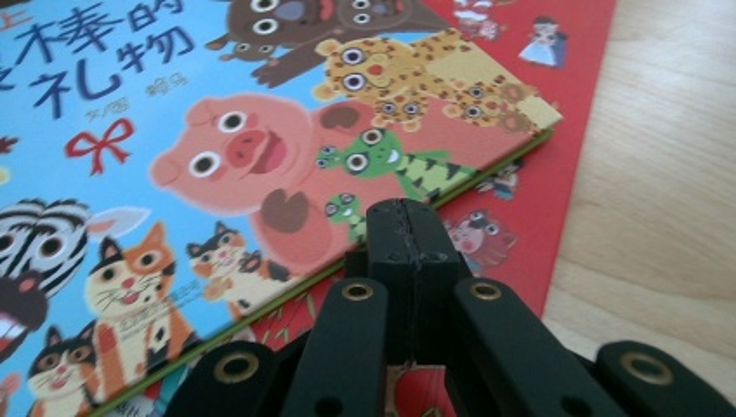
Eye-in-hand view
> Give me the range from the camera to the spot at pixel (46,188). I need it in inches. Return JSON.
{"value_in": 4.7}
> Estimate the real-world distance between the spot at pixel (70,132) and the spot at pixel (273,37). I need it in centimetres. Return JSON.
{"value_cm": 8.1}
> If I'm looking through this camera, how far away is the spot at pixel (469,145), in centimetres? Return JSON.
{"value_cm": 12.1}
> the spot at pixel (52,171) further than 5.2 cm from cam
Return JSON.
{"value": true}
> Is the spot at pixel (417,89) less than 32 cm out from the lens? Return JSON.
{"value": true}
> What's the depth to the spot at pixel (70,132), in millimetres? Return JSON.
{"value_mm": 131}
